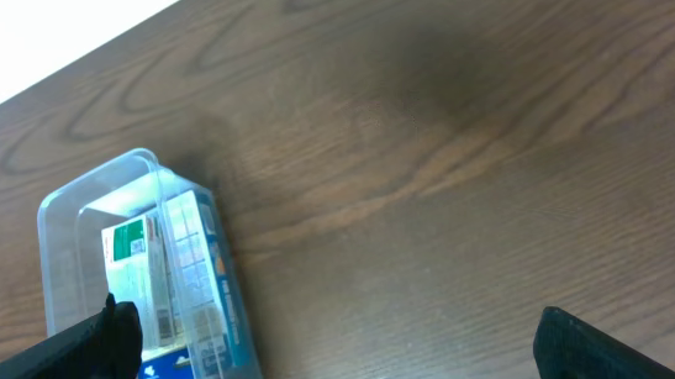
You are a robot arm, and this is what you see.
Can you tell how far the surface at [506, 320] is from the camera, in centimeters? A rough figure will do.
31 centimetres.

Can you tell how far the surface at [178, 375] is from the camera, in centimeters? A rough figure will do.
35 centimetres.

Can you tell how far the surface at [267, 114] is from the camera, in centimeters? A rough figure will do.
42 centimetres.

Can you tell how far the surface at [177, 122] is from the camera, in centimeters? A rough figure will do.
46 centimetres.

Can you tell how far the surface at [421, 206] is from the camera, in centimeters? A rough figure will do.
35 centimetres.

Can you tell how far the surface at [332, 224] is from the camera, in centimeters? A rough figure will do.
38 centimetres.

Depth of the surface at [576, 158] from the viewer, in centimeters? A rough figure will do.
32 centimetres.

